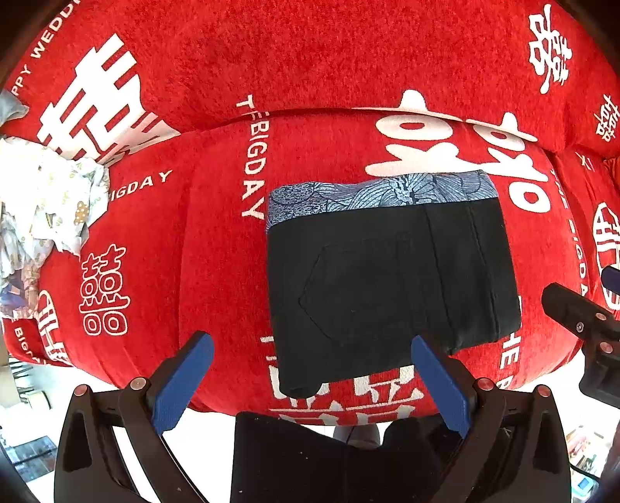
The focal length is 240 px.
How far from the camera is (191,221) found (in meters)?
0.351

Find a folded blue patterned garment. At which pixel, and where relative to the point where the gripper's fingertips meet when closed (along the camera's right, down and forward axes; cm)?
(380, 193), offset (6.8, -10.5, 9.5)

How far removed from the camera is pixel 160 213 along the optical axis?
352 mm

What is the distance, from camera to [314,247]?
0.735 feet

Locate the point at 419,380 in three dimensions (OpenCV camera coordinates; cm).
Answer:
(14.2, 15.7, 26.8)

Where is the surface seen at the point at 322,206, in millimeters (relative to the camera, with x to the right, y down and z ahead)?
(10, -54, 225)

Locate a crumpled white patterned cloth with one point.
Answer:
(50,201)

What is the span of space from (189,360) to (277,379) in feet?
0.756

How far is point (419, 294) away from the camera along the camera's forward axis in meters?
0.216

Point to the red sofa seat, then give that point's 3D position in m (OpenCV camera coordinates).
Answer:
[217, 247], at (-0.137, -0.022, 0.325)

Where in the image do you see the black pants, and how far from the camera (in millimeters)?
[387,279], 220 millimeters

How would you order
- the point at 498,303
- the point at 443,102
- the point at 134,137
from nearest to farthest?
1. the point at 498,303
2. the point at 443,102
3. the point at 134,137

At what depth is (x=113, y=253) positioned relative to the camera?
1.087 ft

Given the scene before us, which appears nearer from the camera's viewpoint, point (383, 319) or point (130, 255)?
point (383, 319)

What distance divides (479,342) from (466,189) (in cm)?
16.6

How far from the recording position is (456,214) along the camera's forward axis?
21.8 centimetres

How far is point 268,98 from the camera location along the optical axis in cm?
30.0

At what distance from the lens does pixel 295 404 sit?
0.289 meters

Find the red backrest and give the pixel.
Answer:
(310, 50)

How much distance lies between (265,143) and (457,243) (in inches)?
12.31

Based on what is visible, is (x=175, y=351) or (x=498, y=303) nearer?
(x=498, y=303)

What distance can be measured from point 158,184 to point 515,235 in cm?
62.3
